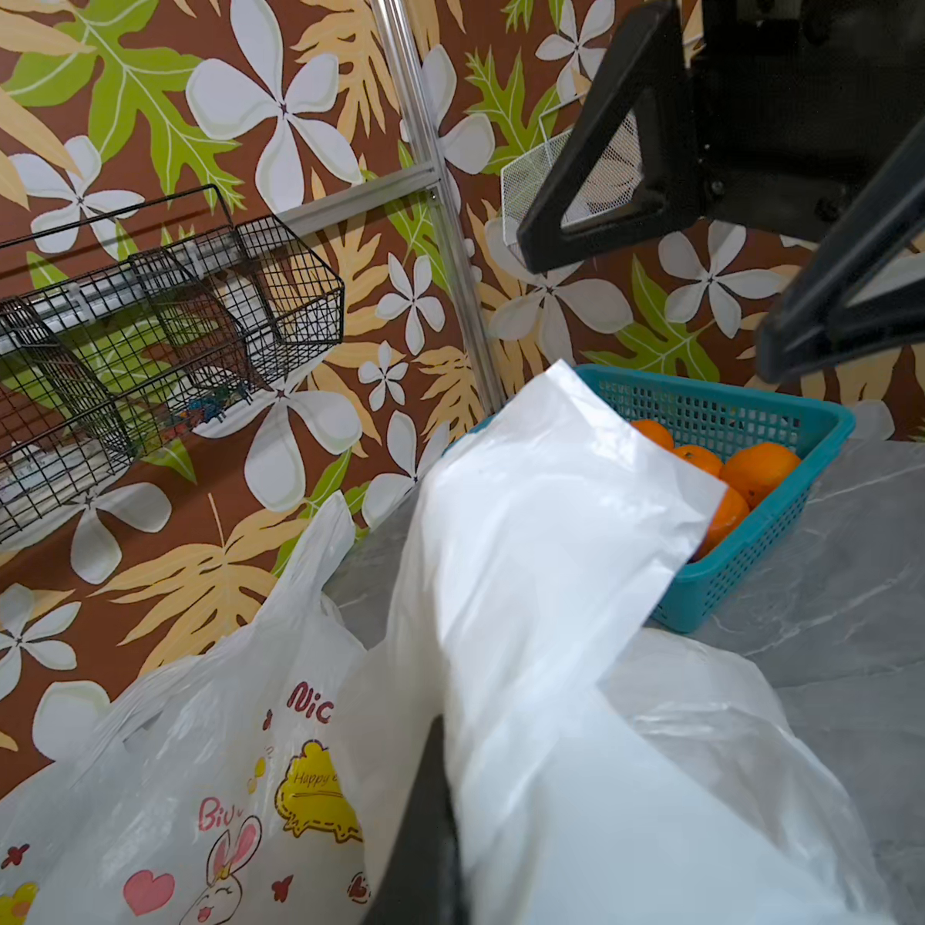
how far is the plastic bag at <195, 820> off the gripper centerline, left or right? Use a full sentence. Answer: Seen from the wrist camera, the plastic bag at <195, 820> is offset from the fingertips by 7.0 in left.
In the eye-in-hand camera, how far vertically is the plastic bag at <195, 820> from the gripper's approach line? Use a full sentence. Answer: The vertical component of the plastic bag at <195, 820>'s offset from the gripper axis, in the wrist image, is 11.0 in down.
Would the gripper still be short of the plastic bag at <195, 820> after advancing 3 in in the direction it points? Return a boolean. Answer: true
